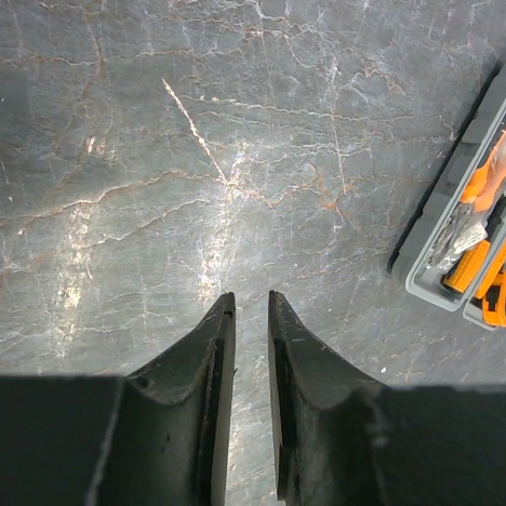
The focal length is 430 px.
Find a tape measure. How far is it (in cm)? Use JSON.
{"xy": [498, 308], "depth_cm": 44.3}
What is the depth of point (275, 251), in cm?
26.3
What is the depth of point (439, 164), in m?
0.333
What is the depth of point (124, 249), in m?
0.203
